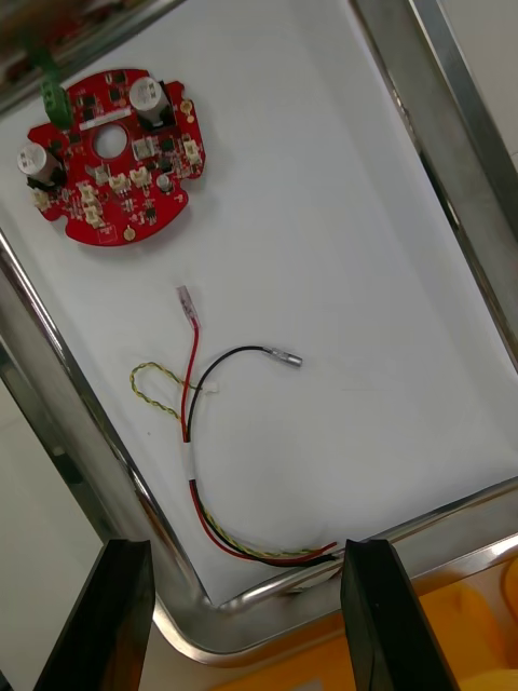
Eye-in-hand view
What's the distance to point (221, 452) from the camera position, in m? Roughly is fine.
0.24
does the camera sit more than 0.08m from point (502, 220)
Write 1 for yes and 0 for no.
1
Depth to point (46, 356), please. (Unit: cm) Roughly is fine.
23
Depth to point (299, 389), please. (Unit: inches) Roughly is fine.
9
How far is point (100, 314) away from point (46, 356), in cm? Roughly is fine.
4
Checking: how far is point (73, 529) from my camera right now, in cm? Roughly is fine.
26
